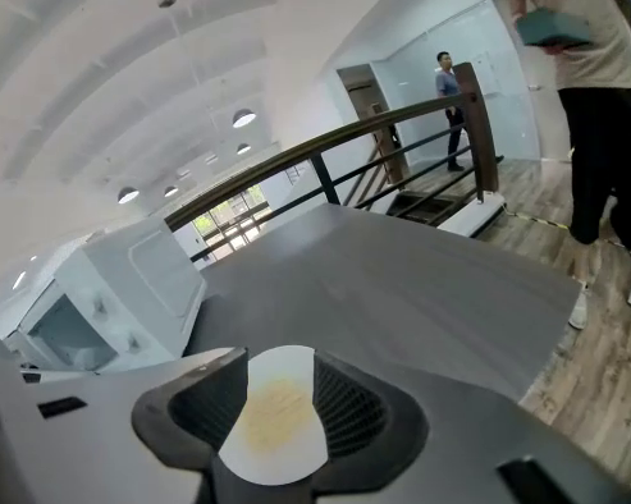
### Find the distance between the point at (274, 424) and the camera. Answer in millimeters.
~159 mm

### How far does the camera sit from the spot at pixel (201, 123)? Answer in millimeters.
~4159 mm

### Which sits further from the lens, the spot at pixel (305, 395) or the spot at pixel (232, 91)?
The spot at pixel (232, 91)

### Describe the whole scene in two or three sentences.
A wide-angle view shows a gripper over a grey tabletop, with a white boxy appliance on the left. Behind the table is a railing, with a man in a blue top and dark trousers walking beyond it and another person partly visible at the right. The room has a white ceiling with hanging lights and a wood-look floor.

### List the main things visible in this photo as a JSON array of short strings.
["gripper", "pale oval item with a yellowish patch", "grey tabletop", "white appliance", "railing", "people", "ceiling lights", "wood-look floor", "window"]

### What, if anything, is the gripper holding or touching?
Its black fingers are on either side of a pale, rounded item with a yellowish patch, which they appear to be holding.

